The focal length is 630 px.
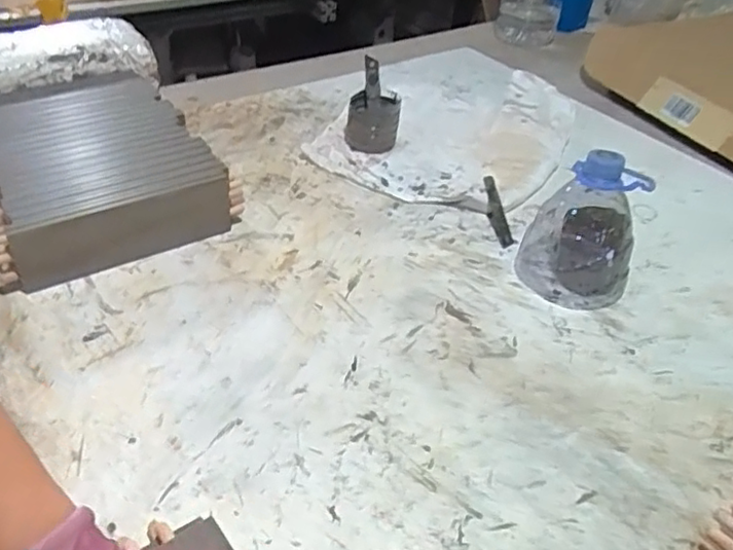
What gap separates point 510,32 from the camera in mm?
1179

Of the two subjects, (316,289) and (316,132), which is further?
(316,132)

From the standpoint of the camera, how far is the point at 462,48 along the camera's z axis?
1114 millimetres

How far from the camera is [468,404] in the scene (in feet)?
1.640

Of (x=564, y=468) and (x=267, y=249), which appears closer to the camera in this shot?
(x=564, y=468)

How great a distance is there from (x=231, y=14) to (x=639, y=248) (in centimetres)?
201.1

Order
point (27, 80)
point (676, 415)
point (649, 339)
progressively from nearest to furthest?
point (676, 415) → point (649, 339) → point (27, 80)

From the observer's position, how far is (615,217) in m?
0.592

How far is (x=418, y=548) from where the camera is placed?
15.82 inches

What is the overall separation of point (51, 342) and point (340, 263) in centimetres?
27.7

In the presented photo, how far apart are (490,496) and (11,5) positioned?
4.930 feet

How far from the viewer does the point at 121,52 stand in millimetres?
841

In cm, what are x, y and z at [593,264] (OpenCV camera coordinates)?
(20.3, -0.9, 58.1)

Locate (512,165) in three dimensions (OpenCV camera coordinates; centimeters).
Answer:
(17.8, -13.5, 78.7)

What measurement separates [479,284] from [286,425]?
248 millimetres

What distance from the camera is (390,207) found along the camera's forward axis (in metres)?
0.728

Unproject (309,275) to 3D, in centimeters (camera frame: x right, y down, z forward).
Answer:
(-5.7, 0.0, 61.9)

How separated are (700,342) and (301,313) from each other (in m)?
0.352

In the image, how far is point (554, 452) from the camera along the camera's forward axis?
1.540 ft

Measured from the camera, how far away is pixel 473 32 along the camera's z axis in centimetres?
121.7

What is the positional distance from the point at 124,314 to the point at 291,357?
159 millimetres

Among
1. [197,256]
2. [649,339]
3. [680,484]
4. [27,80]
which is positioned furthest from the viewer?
[27,80]

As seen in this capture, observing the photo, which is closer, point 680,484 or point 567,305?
point 680,484
